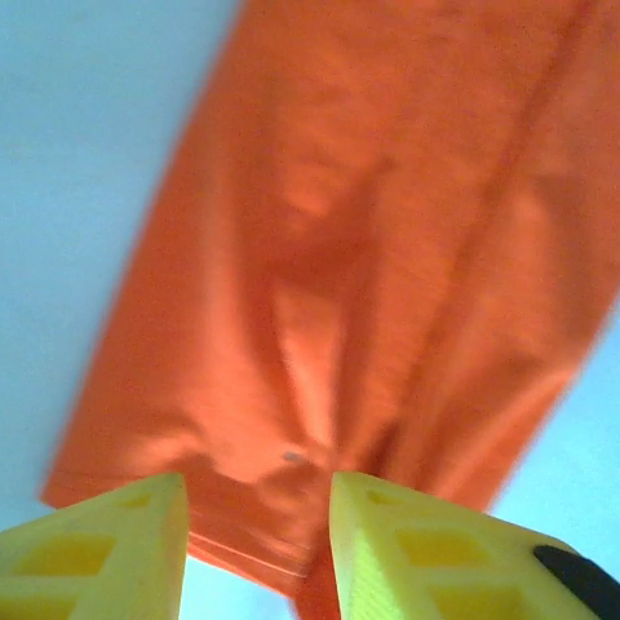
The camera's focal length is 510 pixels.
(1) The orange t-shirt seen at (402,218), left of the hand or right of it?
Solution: I'm going with right.
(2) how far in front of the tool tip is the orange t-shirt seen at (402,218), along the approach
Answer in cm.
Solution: The orange t-shirt seen at (402,218) is 17.8 cm ahead.
